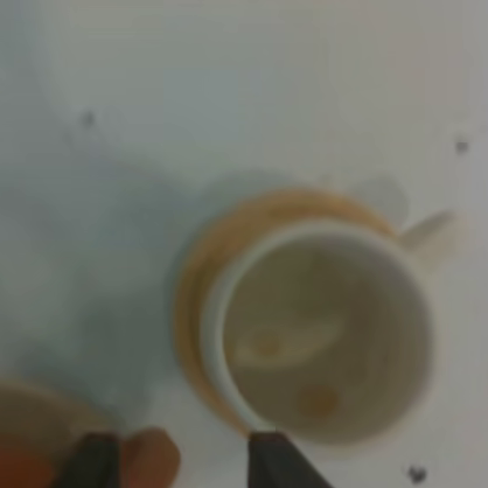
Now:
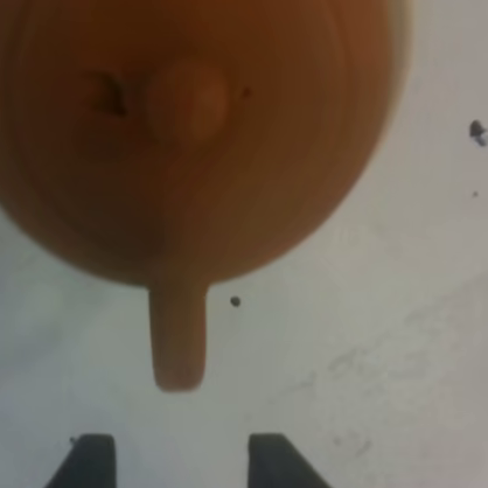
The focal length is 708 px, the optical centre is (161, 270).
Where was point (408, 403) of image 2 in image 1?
out of view
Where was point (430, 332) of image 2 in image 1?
out of view
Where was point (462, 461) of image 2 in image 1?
out of view
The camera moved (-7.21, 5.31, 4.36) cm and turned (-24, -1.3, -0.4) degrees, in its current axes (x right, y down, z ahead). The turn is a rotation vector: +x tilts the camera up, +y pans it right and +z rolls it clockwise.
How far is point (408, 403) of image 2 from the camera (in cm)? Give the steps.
Match in image 1: out of view, so can't triangulate
Depth by eye: about 22.8 cm
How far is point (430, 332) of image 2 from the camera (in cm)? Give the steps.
Match in image 1: out of view, so can't triangulate
Depth by eye: about 21.7 cm
